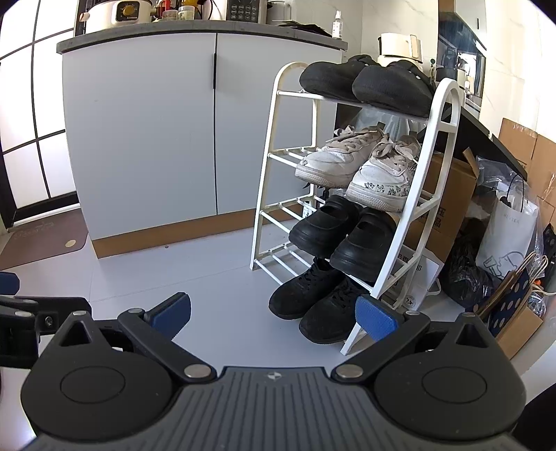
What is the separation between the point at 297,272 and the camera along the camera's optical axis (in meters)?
0.839

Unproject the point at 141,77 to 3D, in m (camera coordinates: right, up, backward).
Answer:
(-0.391, 0.460, -0.574)

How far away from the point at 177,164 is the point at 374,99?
0.654 meters

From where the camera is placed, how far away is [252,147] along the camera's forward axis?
86.6cm

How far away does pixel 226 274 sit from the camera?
81.6 cm

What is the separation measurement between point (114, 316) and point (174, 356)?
2.410ft

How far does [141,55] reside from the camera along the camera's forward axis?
1.757 ft

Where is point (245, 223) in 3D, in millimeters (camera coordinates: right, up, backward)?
(-119, 44, -1038)

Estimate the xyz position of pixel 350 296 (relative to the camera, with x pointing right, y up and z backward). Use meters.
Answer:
(0.177, -0.145, -0.579)

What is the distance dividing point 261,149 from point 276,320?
22.82 inches

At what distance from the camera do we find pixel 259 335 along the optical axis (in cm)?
62.6

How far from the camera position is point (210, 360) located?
55.0cm

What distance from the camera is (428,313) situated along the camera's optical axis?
0.695 meters

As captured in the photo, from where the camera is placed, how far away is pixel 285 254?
0.907 meters

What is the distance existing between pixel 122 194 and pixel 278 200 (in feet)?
1.956

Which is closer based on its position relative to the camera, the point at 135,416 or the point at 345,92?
the point at 135,416

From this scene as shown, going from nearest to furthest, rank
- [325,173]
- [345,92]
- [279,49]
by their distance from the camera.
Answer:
[345,92] < [325,173] < [279,49]

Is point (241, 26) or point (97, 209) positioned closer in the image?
point (241, 26)

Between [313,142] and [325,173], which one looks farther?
[313,142]

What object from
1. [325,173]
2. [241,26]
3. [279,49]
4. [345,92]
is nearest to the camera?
[345,92]

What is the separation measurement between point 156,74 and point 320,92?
0.521m

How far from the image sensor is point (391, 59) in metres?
0.818

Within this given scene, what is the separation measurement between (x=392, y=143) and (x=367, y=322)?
43.1 cm
